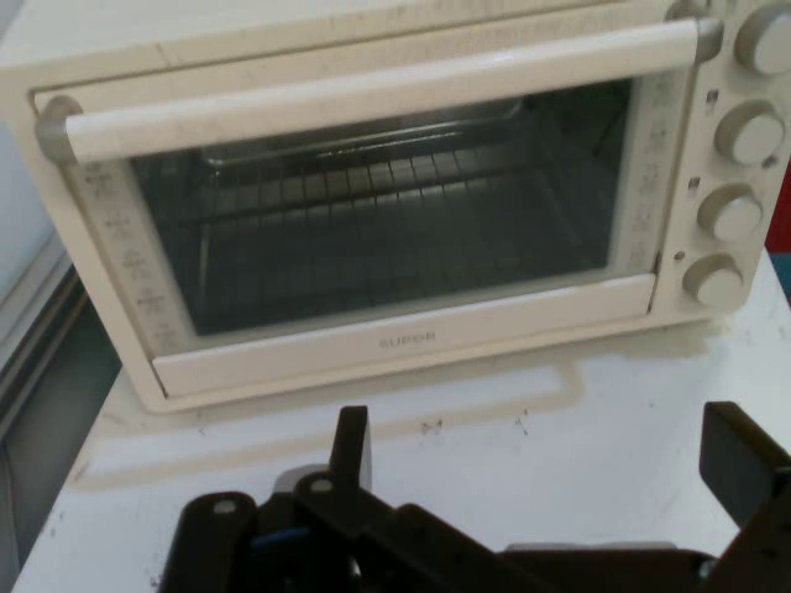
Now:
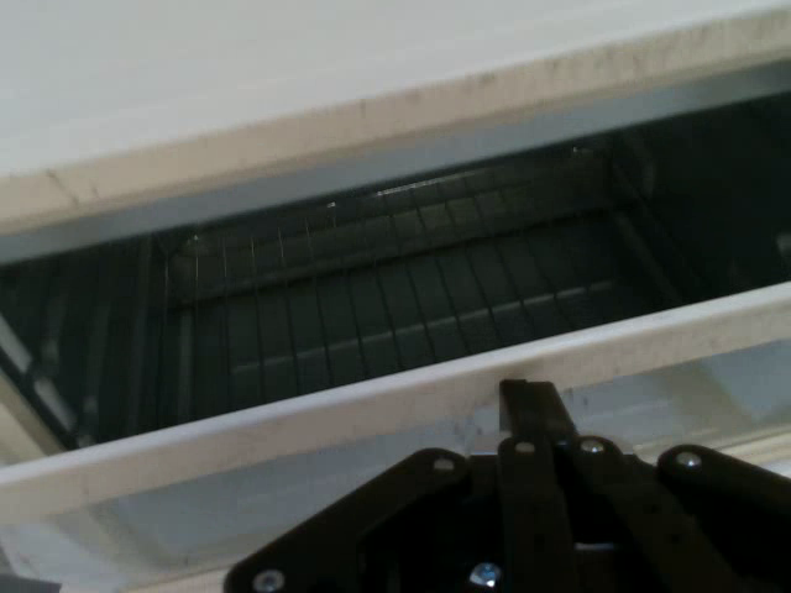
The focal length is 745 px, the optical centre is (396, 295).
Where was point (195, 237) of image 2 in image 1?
[217, 173]
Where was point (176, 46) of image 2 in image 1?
out of view
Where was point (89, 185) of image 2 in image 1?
[176, 56]
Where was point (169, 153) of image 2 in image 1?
[222, 40]
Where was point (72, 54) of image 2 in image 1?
out of view
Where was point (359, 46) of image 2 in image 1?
out of view
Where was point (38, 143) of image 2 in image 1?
[148, 33]
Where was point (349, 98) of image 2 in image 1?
[324, 16]
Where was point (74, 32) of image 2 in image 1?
out of view
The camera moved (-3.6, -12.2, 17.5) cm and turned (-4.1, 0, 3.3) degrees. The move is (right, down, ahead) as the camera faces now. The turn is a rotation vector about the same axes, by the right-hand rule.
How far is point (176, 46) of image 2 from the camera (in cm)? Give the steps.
In image 1: out of view, so can't triangulate
Estimated depth ≈ 28.2 cm
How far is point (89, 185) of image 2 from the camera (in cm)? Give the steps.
In image 1: (176, 56)
Lens distortion: small
Corrected for the turn = (176, 56) rotated by (4.1, 0, -3.3) degrees = (155, 9)
Disparity in y = 9 - 185 = -176 px
Pixels from centre = 9 - 295 = -286 px
Depth = (focal length × move down - pixels from centre × move ahead) / disparity = (745 × (-12.2) - (-286) × 17.5) / (-176) = (-9089 - (-5005)) / (-176) = -4084 / (-176) = 23.2 cm
